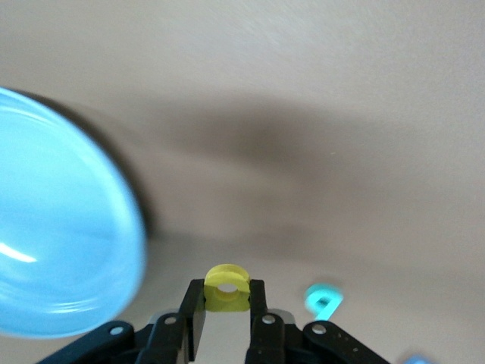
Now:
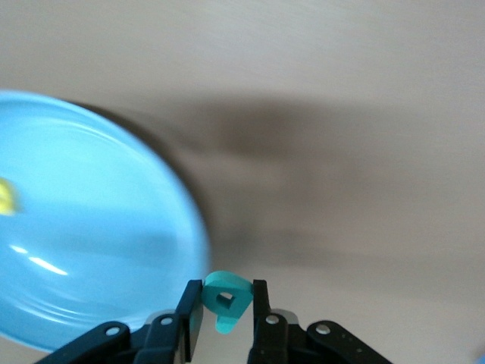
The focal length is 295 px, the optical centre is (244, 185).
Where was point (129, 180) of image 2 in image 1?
[75, 170]
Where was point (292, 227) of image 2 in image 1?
[226, 228]
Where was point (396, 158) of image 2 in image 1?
[321, 174]
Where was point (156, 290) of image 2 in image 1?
[96, 275]
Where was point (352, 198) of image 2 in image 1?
[281, 206]
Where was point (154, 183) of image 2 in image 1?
[97, 175]
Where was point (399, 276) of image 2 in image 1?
[324, 283]
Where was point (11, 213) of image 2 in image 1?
out of view
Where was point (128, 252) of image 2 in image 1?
[71, 237]
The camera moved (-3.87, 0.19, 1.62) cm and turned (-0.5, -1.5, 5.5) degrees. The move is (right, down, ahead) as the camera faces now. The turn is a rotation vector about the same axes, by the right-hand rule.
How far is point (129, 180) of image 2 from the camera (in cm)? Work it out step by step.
Same point in image 1: (75, 170)
Lens distortion: small
Without the rotation = (75, 170) rotated by (0.5, 1.5, -5.5) degrees = (84, 183)
Disparity in x = 84 − 129 = -45 px
Pixels from centre = 84 − 244 = -160 px
Depth = (focal length × move right − pixels from centre × move ahead) ÷ disparity = (295 × (-3.87) − (-160) × 1.62) ÷ (-45) = (-1141.65 − (-259.2)) ÷ (-45) = -882.45 ÷ (-45) = 19.6 cm
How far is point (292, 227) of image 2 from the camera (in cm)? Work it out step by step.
Same point in image 1: (226, 228)
Lens distortion: small
Without the rotation = (226, 228) rotated by (0.5, 1.5, -5.5) degrees = (238, 226)
Disparity in x = 238 − 292 = -54 px
Pixels from centre = 238 − 244 = -6 px
Depth = (focal length × move right − pixels from centre × move ahead) ÷ disparity = (295 × (-3.87) − (-6) × 1.62) ÷ (-54) = (-1141.65 − (-9.72)) ÷ (-54) = -1131.93 ÷ (-54) = 21.0 cm
